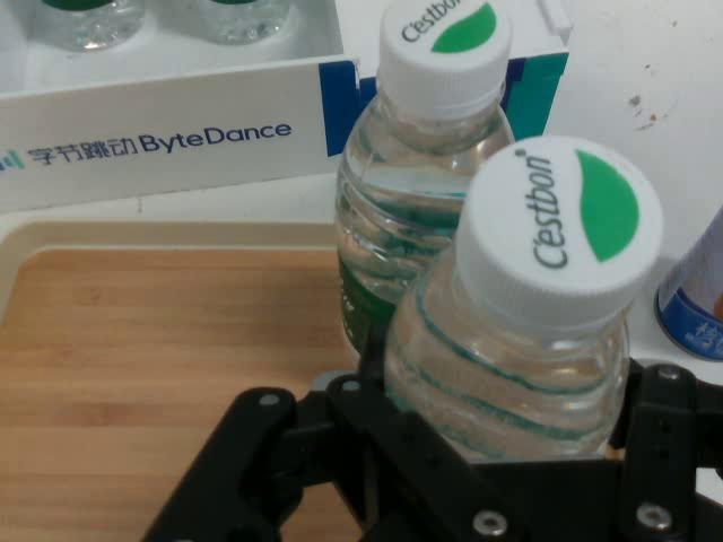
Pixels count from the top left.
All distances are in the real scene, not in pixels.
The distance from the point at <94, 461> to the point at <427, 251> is 18cm.
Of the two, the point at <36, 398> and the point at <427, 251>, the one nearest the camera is the point at <427, 251>.
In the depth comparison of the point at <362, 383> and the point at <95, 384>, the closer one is the point at <362, 383>.
